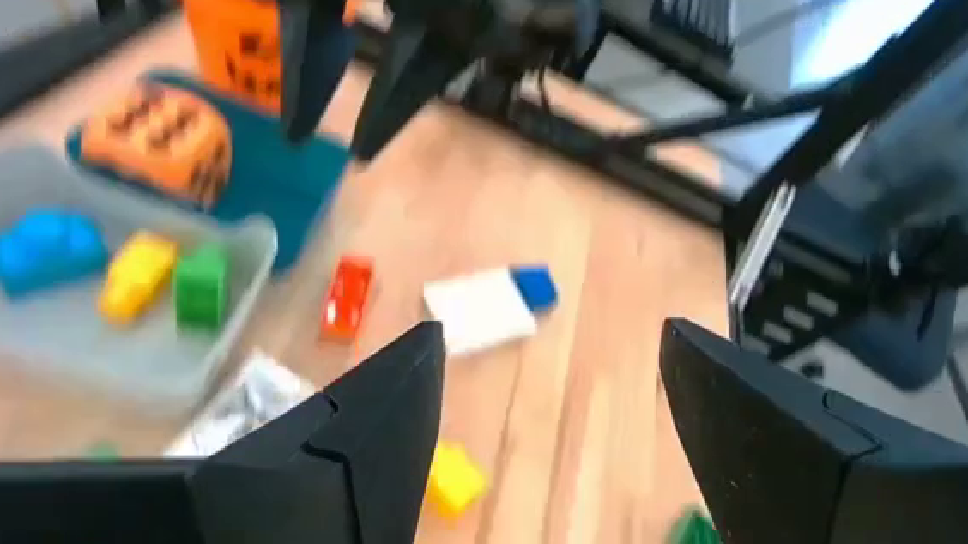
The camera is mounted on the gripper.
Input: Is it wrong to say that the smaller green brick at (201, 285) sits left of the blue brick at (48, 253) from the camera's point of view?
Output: Yes.
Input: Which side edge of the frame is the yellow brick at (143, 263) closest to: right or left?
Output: Left.
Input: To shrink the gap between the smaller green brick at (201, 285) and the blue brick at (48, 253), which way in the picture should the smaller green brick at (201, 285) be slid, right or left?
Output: Left.
